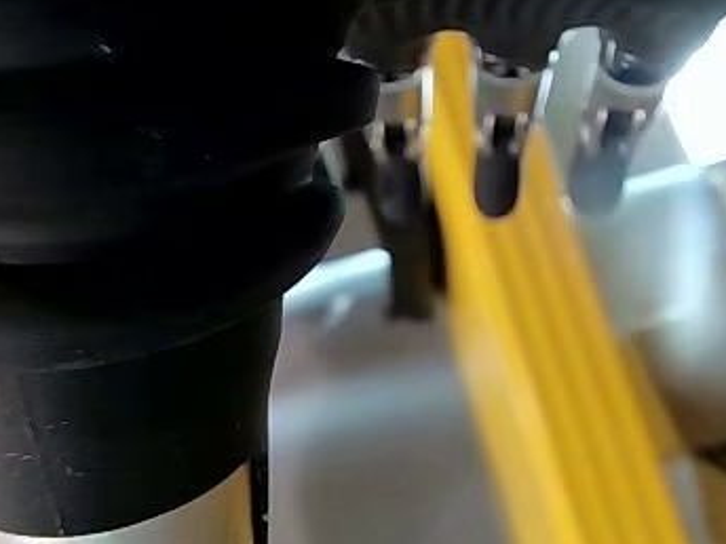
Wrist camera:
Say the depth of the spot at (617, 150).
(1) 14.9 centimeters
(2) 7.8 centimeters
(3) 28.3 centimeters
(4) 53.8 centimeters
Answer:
1
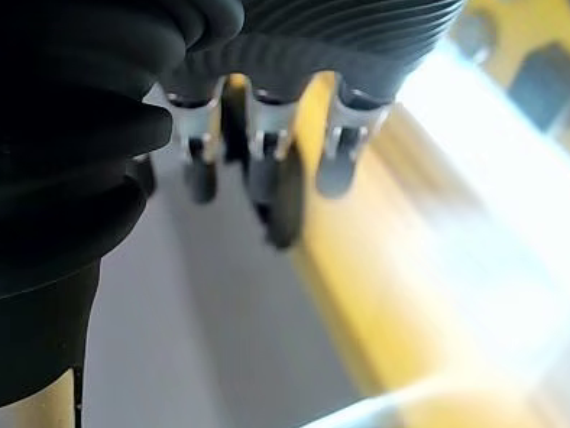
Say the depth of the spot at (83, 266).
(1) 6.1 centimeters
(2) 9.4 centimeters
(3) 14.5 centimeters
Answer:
1
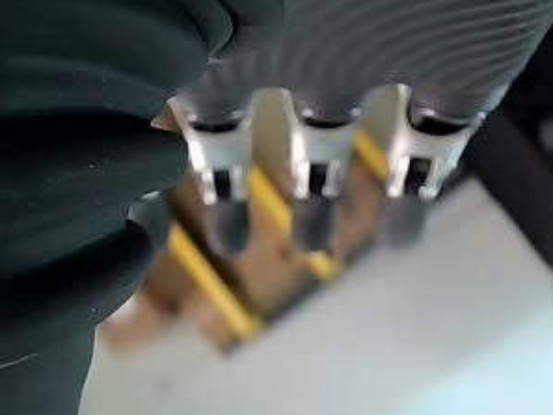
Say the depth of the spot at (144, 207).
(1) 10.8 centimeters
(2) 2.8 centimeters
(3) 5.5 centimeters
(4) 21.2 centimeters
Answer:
1
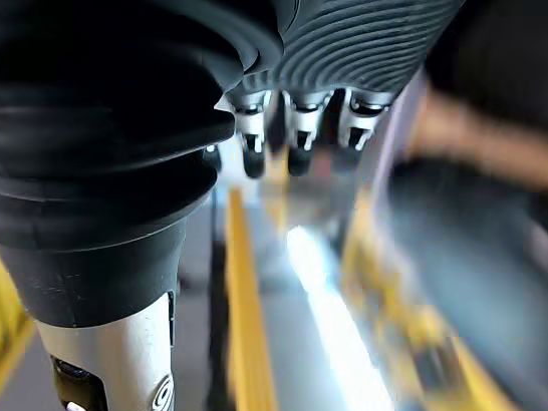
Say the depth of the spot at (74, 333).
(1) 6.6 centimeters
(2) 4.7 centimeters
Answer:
1
